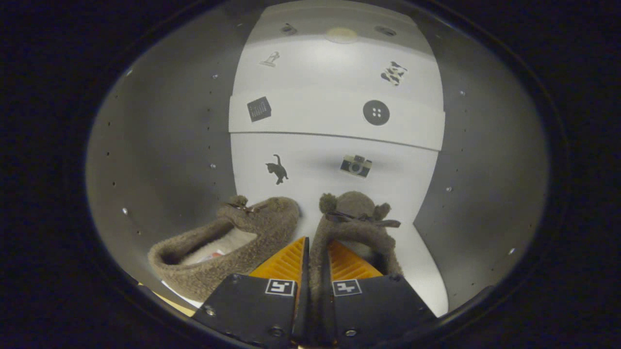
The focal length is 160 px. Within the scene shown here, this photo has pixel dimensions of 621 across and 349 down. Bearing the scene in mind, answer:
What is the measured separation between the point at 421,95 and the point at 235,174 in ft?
1.123

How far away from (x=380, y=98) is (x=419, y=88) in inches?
2.89

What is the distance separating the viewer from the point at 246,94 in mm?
200

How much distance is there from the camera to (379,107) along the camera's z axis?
0.595 feet

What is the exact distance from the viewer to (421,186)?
0.706 feet

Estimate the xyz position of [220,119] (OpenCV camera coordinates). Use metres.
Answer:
(-0.149, -0.111, 0.201)

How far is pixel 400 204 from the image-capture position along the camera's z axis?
23.4 centimetres

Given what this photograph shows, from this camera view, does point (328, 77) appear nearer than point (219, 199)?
Yes

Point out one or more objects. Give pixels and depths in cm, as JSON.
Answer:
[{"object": "button", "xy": [376, 112], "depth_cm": 18.5}, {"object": "cat", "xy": [278, 169], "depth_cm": 24.2}, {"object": "white floor", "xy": [422, 272], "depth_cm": 14.4}]

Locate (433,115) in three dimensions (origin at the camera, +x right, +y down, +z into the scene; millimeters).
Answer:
(175, -112, 167)

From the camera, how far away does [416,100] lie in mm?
166

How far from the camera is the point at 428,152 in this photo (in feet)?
0.630

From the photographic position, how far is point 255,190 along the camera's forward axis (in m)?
0.267

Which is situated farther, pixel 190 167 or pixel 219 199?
pixel 219 199

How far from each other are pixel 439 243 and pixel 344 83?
289 mm

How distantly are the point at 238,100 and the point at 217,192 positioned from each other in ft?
0.578

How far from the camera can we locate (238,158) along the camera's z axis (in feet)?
0.809
